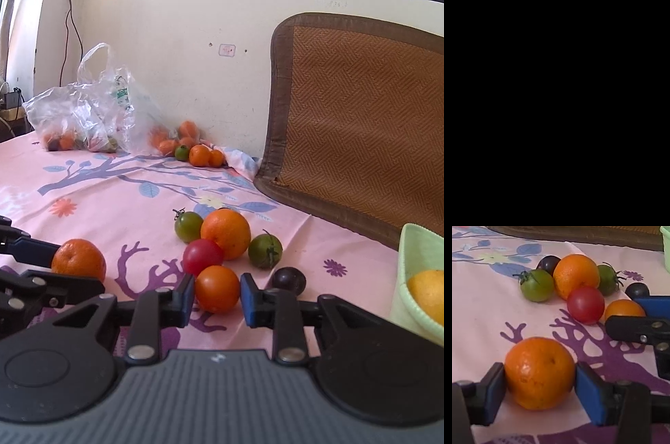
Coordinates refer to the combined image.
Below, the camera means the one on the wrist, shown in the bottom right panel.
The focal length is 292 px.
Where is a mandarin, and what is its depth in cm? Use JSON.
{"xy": [539, 372], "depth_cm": 13.2}
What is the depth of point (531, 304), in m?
0.24
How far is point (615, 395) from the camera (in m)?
0.11
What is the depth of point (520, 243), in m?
0.36
